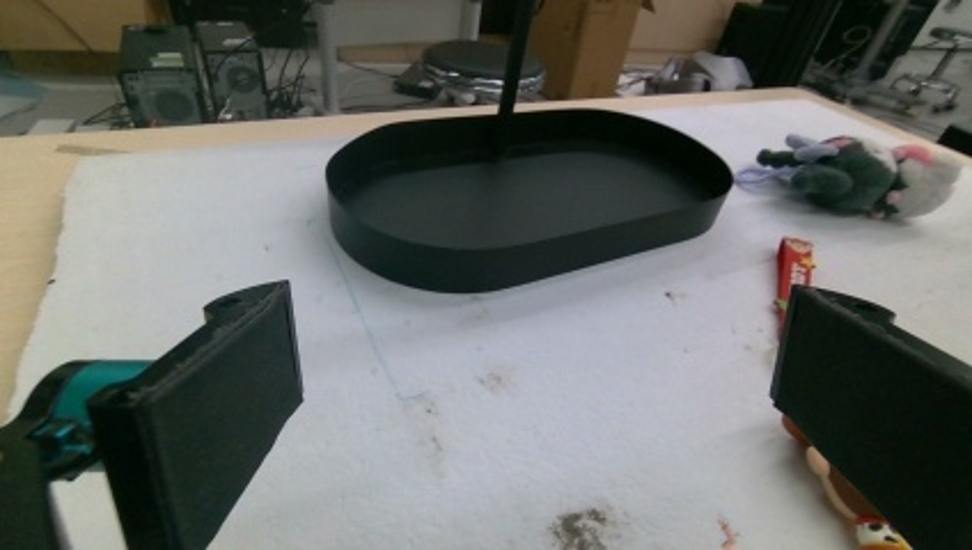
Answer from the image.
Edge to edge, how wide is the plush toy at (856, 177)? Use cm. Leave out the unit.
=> 5.4
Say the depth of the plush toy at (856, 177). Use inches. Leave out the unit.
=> 14.6
